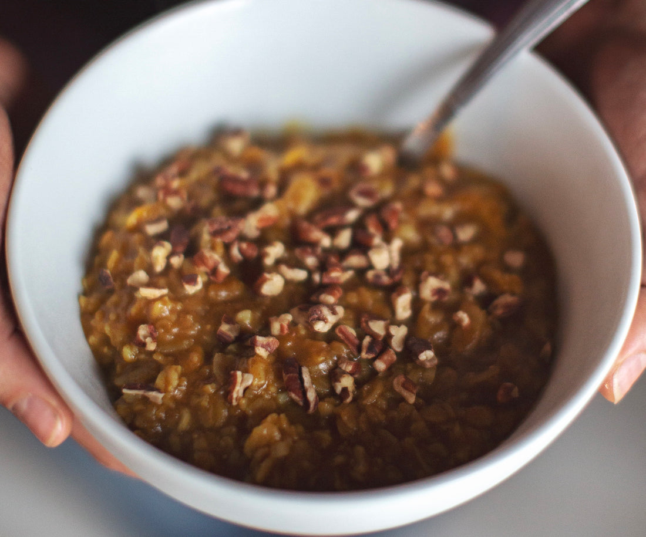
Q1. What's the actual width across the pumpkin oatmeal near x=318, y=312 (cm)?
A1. 12.3 centimetres.

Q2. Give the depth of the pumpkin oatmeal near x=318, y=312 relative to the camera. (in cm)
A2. 22.3 centimetres.

